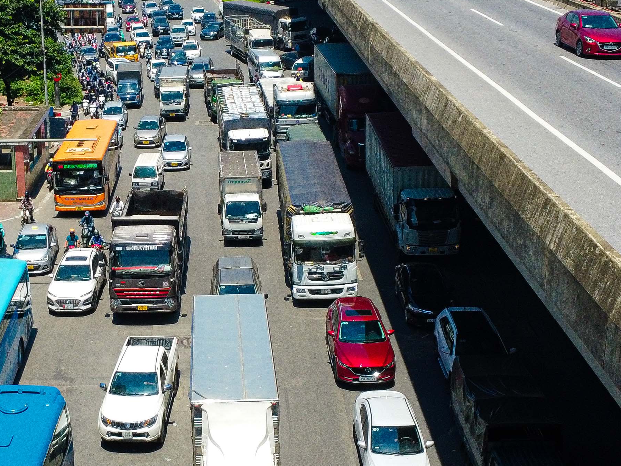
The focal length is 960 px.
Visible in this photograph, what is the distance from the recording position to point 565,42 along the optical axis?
3319 cm

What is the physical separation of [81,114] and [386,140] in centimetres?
2393

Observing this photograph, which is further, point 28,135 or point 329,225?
point 28,135

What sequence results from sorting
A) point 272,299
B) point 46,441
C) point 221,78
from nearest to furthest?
point 46,441 → point 272,299 → point 221,78

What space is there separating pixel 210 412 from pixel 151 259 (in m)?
10.5

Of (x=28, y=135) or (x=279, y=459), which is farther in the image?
(x=28, y=135)

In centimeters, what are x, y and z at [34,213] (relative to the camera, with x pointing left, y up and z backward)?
(1175, 85, -3989)

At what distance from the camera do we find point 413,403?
24.5m

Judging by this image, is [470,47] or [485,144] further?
[470,47]

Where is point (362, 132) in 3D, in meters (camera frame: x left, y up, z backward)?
(-2.26, 4.51, -43.89)

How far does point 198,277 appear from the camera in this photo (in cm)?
3249

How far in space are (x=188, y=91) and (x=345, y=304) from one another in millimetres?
36215

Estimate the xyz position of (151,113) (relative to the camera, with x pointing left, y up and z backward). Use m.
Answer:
(9.69, 7.32, -58.11)

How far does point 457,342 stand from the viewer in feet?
81.6

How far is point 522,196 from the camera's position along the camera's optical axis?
17618 millimetres

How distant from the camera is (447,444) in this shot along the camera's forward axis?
22884 mm

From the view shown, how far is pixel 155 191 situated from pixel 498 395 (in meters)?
16.9

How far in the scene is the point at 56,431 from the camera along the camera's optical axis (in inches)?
708

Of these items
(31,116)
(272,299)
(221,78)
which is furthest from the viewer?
(221,78)

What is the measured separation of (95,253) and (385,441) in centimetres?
1433

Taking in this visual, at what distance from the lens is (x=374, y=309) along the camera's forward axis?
2644 centimetres

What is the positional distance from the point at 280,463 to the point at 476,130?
8.24m

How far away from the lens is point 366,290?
105ft
